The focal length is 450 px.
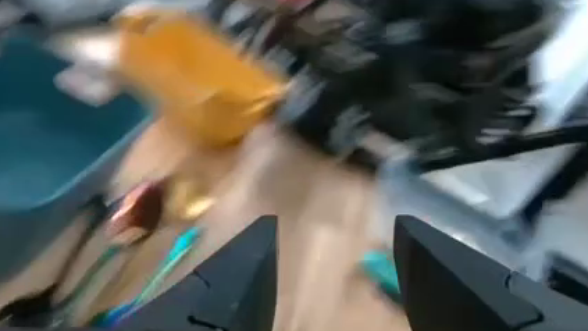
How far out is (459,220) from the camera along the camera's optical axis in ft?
1.866

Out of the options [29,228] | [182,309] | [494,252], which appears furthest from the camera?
[494,252]

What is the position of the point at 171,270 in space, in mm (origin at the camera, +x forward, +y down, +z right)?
(364, 84, -98)

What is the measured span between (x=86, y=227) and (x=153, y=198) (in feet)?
0.188

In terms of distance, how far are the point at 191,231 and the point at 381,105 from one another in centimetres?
20.3

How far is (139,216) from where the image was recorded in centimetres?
37.2

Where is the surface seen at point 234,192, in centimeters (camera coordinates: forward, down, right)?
(50.0, 3.0, -6.6)

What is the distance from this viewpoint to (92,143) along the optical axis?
41.8 centimetres

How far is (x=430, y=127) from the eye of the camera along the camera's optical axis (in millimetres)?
358

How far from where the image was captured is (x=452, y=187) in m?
0.711

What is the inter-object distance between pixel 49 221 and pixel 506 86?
0.342 m

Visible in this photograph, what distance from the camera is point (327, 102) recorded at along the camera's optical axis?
2.263ft

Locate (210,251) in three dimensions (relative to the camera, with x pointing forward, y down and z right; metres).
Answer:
(0.405, 0.076, -0.074)

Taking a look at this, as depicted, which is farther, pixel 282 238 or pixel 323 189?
pixel 323 189

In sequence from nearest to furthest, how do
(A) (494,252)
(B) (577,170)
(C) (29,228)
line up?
(C) (29,228)
(A) (494,252)
(B) (577,170)

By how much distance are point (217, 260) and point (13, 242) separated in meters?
0.237

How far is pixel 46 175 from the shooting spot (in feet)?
1.237

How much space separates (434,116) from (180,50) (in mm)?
435

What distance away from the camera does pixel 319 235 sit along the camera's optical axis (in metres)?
0.511

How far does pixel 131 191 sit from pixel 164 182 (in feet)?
0.101

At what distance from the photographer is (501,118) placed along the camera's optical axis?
0.363 metres

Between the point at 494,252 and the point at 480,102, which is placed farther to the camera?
the point at 494,252

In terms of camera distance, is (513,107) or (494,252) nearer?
(513,107)
